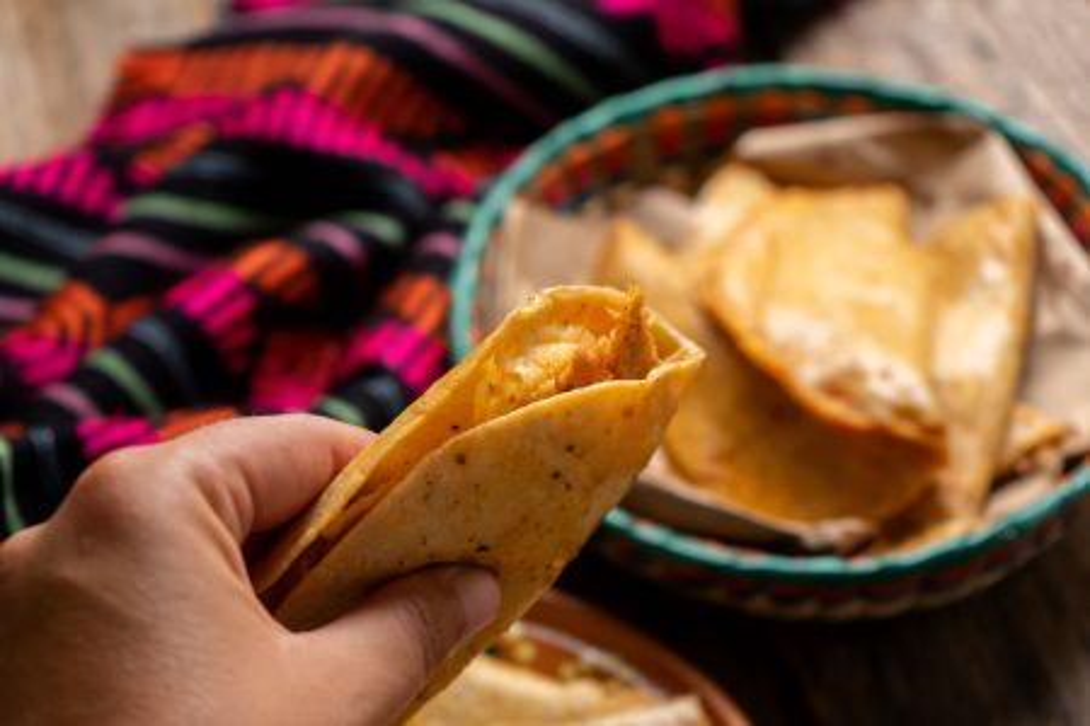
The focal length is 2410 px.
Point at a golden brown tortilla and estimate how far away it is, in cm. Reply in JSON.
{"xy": [492, 463], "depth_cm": 51.6}
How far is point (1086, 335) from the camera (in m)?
0.756
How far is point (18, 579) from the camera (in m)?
0.522
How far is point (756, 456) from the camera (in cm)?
72.1
